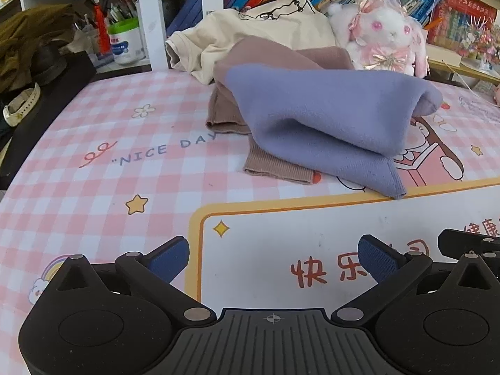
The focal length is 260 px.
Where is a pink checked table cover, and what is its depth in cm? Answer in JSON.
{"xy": [117, 177], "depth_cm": 26.5}
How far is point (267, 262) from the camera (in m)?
0.207
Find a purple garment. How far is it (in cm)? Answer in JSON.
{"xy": [342, 123], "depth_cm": 24.0}
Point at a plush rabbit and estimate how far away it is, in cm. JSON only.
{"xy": [375, 30], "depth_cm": 38.0}
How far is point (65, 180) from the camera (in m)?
0.256
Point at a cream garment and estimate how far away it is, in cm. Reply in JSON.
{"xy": [288, 21], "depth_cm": 43.4}
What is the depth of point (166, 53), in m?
0.444
